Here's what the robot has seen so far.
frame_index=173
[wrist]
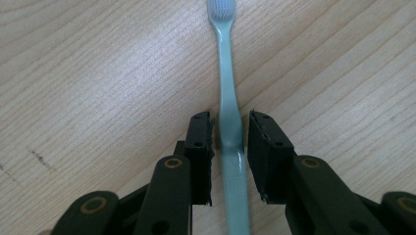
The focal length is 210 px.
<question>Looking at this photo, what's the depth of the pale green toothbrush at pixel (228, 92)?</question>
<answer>Approximately 10.2 centimetres</answer>
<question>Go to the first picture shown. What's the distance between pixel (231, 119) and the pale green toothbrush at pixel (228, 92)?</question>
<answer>Approximately 1.7 centimetres</answer>
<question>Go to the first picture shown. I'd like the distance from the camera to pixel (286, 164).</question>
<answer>Approximately 7.4 centimetres</answer>
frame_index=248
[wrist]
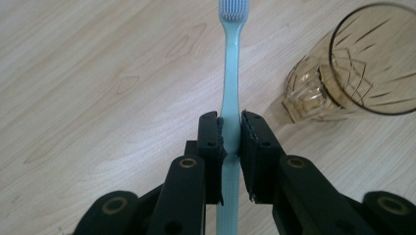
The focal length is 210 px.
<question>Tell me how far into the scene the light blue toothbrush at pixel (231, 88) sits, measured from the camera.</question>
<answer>Approximately 10.6 centimetres</answer>
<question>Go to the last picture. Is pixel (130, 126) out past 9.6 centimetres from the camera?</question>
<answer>Yes</answer>
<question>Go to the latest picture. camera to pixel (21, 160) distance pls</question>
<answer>Approximately 23.3 centimetres</answer>
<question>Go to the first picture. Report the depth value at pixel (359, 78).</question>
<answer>Approximately 10.8 centimetres</answer>
